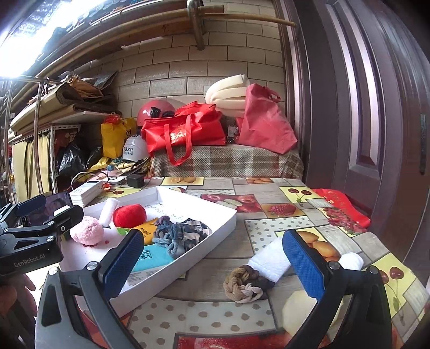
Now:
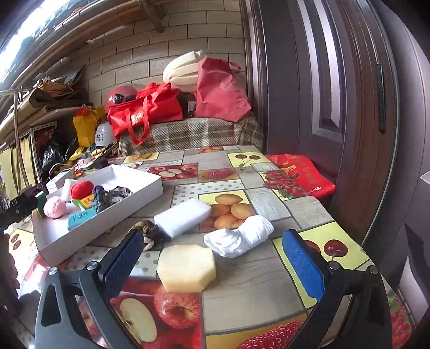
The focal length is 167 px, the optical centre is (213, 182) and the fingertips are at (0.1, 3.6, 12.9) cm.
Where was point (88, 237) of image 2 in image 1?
[160, 286]
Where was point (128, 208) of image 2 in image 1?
[207, 248]
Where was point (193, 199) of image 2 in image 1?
[275, 238]
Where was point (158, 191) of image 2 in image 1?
[233, 226]
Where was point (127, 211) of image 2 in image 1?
[205, 251]
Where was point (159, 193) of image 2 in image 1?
[232, 229]
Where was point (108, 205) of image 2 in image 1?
[182, 244]
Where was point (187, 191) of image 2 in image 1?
[260, 227]
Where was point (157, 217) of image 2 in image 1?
[253, 260]
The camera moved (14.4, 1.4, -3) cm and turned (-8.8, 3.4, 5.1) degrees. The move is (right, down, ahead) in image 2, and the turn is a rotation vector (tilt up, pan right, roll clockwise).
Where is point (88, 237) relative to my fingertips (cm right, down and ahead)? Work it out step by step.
In image 1: (160, 286)
Lens distortion: too large to triangulate
Depth by eye ≈ 20.9 cm
Right of the camera ≈ -20.8 cm
Down from the camera ≈ 9.2 cm
Offset = (right, down, depth) - fingertips = (-20.8, 9.2, 20.9) - (0.1, 3.6, 12.9) = (-20.9, 5.6, 8.0) cm
Would the fingertips close on that exact spot? no
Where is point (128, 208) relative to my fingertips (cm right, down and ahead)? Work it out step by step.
In image 1: (207, 248)
Lens distortion: too large to triangulate
Depth by eye ≈ 28.3 cm
Right of the camera ≈ -16.0 cm
Down from the camera ≈ 4.9 cm
Offset = (right, down, depth) - fingertips = (-16.0, 4.9, 28.3) - (0.1, 3.6, 12.9) = (-16.1, 1.3, 15.4) cm
Would the fingertips close on that exact spot? no
